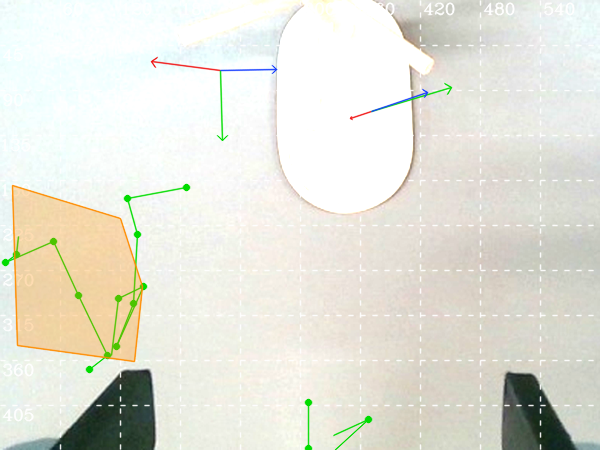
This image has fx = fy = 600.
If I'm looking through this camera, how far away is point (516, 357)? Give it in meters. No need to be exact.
0.64 metres
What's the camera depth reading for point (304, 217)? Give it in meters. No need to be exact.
0.64 metres
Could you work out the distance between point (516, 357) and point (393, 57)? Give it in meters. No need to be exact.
0.35 metres
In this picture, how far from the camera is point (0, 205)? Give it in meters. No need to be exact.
0.68 metres
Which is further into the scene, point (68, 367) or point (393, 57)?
point (68, 367)
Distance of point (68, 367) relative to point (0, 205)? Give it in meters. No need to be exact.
0.20 metres
